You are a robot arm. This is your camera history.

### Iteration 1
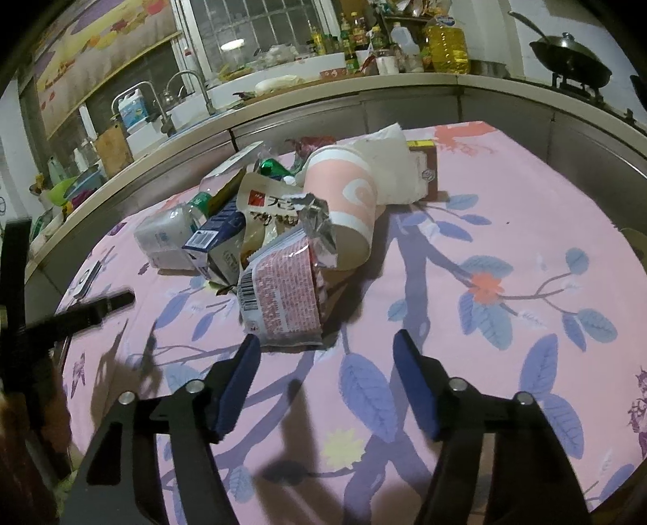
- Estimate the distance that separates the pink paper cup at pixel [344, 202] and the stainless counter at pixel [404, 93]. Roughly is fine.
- ~73 centimeters
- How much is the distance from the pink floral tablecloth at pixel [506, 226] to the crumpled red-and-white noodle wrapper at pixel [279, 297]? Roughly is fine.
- ~21 centimeters
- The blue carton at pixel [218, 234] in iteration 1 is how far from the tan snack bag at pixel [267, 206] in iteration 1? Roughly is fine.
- ~4 centimeters
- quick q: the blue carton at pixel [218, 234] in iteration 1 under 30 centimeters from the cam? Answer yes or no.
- yes

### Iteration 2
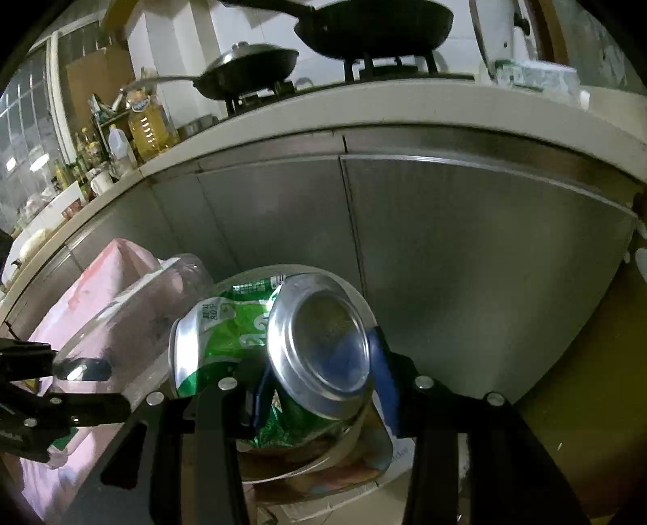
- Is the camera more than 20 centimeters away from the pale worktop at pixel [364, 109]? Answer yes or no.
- yes

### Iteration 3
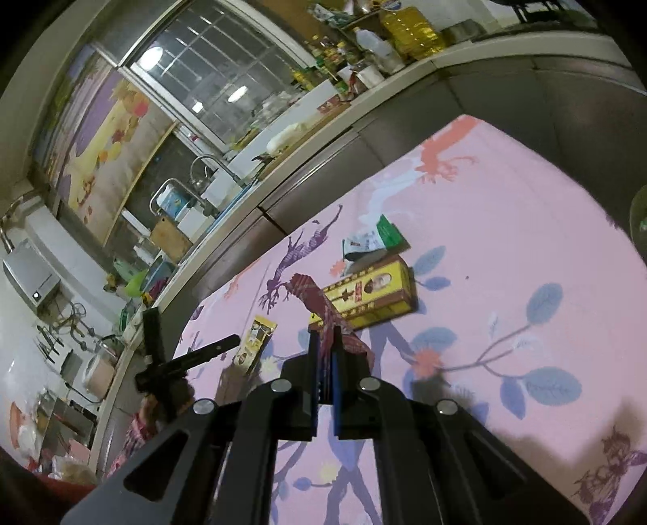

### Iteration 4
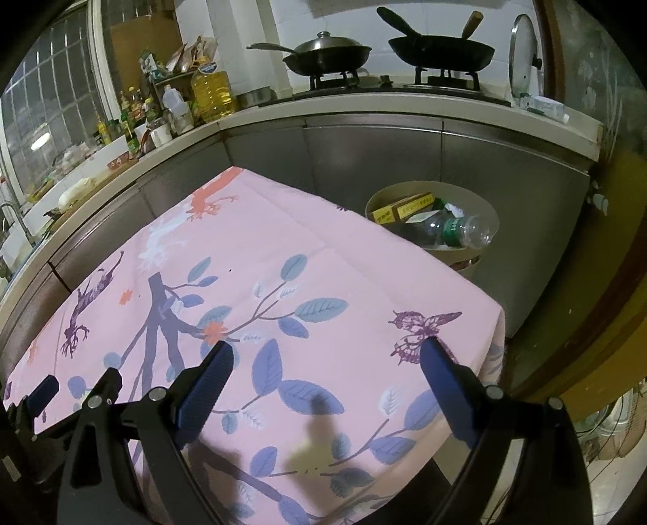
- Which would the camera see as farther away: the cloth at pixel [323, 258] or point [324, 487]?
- the cloth at pixel [323, 258]
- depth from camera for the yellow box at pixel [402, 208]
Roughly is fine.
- ~36 centimeters
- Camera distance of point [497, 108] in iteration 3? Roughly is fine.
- ~47 centimeters
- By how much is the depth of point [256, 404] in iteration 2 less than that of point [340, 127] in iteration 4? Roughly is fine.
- 50 centimeters
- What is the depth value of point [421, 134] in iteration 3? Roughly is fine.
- ~67 centimeters
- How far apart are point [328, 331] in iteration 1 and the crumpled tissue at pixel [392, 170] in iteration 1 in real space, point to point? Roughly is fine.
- ~15 centimeters
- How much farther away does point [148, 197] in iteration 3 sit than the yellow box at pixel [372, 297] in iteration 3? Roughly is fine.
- ~101 centimeters
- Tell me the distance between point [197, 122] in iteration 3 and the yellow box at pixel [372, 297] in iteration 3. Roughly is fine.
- ~147 centimeters
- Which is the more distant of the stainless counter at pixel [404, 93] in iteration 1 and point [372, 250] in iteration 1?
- the stainless counter at pixel [404, 93] in iteration 1
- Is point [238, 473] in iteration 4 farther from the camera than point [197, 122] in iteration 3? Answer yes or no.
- no
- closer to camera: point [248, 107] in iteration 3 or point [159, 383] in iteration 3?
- point [159, 383] in iteration 3
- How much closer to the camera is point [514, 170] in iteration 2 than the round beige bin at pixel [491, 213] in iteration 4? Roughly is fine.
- 14 centimeters
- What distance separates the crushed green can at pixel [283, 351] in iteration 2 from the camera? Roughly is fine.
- ~10 centimeters
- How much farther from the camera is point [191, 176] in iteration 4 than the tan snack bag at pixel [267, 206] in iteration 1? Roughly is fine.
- 56 centimeters
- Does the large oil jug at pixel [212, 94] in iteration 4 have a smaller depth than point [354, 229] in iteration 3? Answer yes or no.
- no
